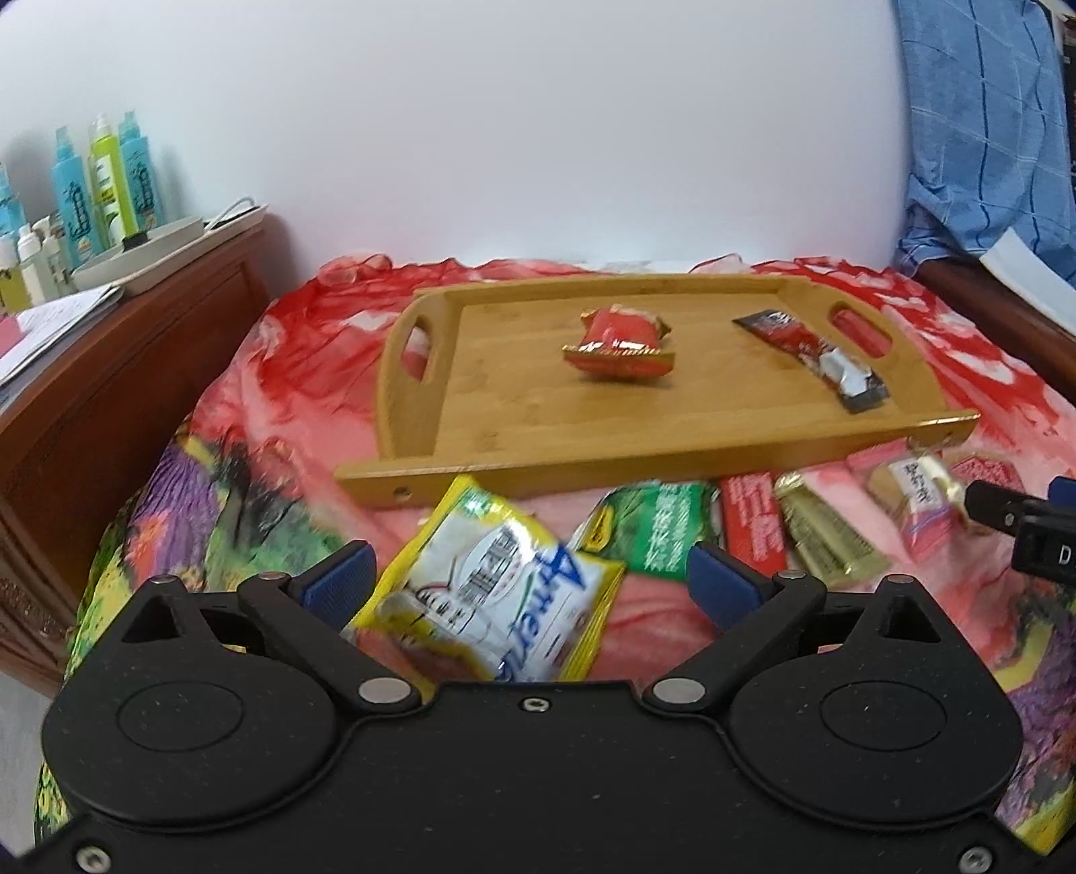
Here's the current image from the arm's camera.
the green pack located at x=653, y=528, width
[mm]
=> 39
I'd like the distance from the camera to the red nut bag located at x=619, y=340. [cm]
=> 29.3
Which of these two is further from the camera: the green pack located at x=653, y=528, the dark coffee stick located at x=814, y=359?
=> dark coffee stick
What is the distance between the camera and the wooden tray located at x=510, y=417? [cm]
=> 29.0
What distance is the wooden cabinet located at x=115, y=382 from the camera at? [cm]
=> 29.5
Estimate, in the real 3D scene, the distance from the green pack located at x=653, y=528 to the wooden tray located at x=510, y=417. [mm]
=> 118
